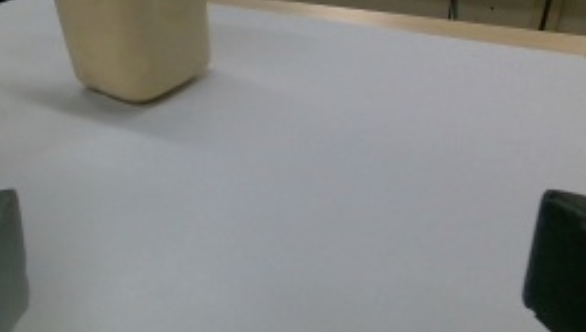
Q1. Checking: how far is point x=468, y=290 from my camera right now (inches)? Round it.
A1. 8 inches

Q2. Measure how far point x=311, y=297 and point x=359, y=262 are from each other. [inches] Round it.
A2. 1 inch

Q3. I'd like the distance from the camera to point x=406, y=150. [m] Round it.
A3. 0.28 meters

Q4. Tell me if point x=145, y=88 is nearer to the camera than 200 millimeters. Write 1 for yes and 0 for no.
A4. 0

